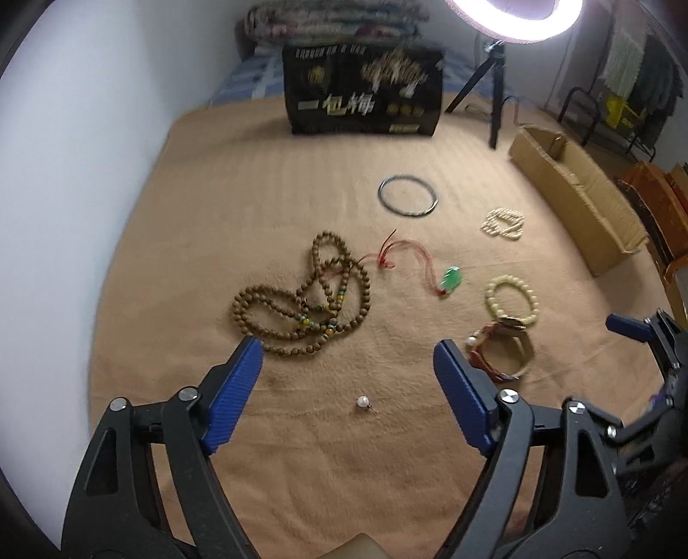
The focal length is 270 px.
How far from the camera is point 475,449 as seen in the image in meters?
0.164

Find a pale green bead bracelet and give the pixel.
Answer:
[511, 298]

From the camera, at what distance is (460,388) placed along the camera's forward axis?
8.1cm

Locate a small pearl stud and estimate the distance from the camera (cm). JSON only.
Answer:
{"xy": [363, 402], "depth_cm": 18.6}

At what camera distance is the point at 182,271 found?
0.808 feet

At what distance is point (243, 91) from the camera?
0.549 metres

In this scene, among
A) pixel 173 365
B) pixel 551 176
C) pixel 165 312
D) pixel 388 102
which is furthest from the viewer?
pixel 388 102

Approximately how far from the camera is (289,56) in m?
0.272

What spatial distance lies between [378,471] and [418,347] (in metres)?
0.110

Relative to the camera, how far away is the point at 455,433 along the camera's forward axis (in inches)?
6.83

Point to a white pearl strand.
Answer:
(503, 222)

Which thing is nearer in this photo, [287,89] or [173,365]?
[173,365]

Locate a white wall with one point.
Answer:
(86, 171)

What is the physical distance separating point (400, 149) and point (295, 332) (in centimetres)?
29.4

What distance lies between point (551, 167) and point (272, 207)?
0.381 meters

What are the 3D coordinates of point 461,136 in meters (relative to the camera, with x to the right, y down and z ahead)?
(0.204, -0.234, 0.386)

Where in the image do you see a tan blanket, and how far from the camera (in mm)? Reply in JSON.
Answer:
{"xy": [300, 464], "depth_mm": 164}

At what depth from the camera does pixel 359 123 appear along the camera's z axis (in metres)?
0.358

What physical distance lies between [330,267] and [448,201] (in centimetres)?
17.0

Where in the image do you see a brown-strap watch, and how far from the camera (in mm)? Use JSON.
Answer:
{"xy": [501, 352], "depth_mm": 205}

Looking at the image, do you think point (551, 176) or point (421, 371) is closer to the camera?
point (421, 371)

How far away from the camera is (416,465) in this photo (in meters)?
0.162

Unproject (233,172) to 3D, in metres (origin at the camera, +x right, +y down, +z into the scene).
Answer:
(-0.155, -0.138, 0.327)
